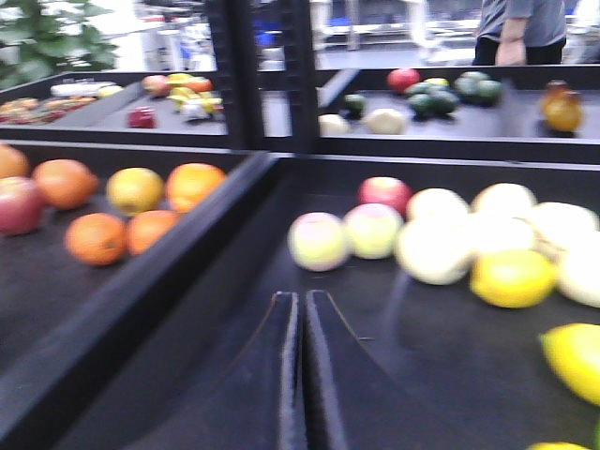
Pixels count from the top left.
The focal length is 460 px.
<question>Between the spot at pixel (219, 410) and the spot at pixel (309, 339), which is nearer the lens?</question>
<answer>spot at pixel (219, 410)</answer>
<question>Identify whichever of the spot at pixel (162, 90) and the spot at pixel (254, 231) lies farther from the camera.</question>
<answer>spot at pixel (162, 90)</answer>
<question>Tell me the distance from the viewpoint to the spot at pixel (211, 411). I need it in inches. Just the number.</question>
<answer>2.7</answer>
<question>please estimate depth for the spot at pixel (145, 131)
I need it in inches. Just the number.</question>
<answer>41.3</answer>
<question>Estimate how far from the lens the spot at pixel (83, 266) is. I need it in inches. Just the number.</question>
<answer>26.4</answer>
